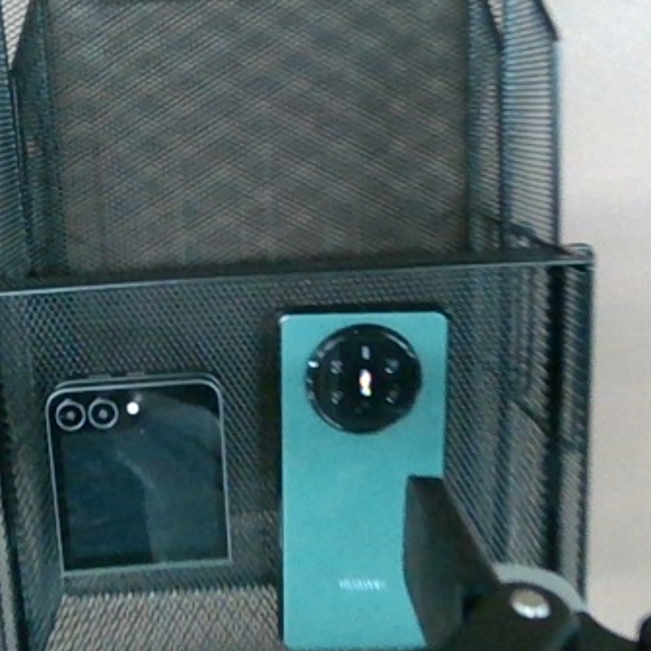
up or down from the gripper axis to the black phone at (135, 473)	down
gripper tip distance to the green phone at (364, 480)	17.0 cm
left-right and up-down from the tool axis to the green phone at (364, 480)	right by 6.4 cm; down by 6.6 cm
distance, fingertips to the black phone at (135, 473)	15.6 cm
